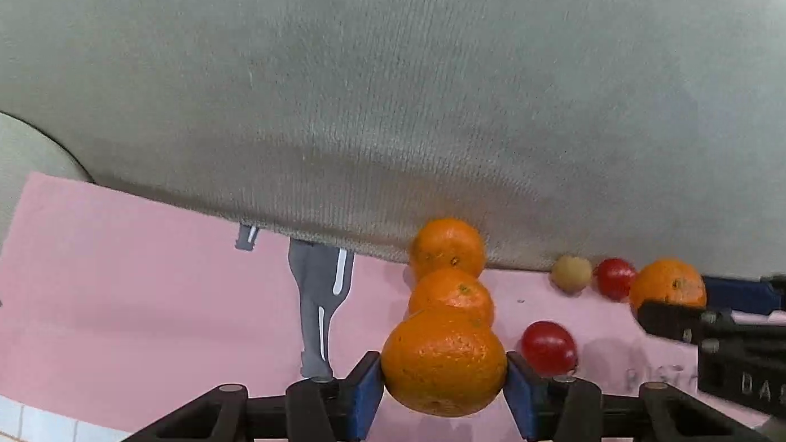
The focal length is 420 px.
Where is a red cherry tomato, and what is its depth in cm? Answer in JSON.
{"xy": [547, 344], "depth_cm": 22.5}
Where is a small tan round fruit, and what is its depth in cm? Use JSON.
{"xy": [572, 273], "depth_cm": 28.3}
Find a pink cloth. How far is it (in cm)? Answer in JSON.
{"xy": [133, 306], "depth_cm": 16.8}
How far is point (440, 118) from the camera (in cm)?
22.9
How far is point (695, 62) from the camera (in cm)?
22.2
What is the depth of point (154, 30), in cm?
17.0
